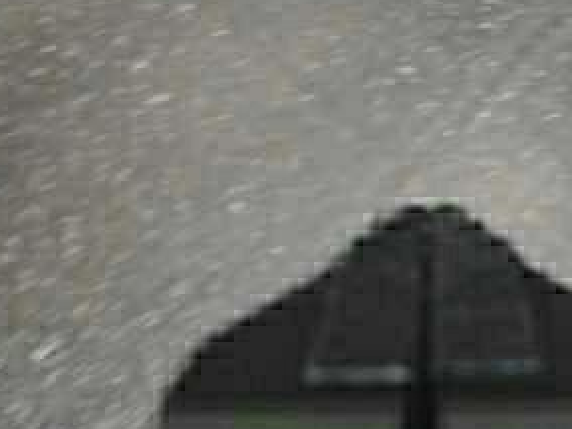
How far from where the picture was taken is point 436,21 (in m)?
1.086

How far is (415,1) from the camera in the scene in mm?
1093

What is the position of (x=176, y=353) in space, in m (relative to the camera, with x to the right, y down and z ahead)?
(-0.079, 0.102, 0.977)

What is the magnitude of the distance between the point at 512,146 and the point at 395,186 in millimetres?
104

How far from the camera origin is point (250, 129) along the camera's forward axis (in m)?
1.045

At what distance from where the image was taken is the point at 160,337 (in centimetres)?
98.3

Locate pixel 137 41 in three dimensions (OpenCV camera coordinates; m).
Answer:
(-0.119, -0.141, 1.073)

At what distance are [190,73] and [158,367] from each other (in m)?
0.244

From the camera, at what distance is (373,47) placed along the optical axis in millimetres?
1075

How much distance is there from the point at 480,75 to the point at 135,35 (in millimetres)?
283

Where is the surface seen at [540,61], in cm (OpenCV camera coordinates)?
(21.3, -12.9, 107.4)

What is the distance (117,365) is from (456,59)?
0.368m

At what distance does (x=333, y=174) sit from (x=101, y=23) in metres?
0.228

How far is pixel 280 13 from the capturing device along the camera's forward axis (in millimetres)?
1085

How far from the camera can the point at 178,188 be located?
1026mm

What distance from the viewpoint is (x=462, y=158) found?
103.9 centimetres

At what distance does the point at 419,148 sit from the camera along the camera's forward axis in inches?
41.01

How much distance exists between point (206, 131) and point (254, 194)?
6.6cm
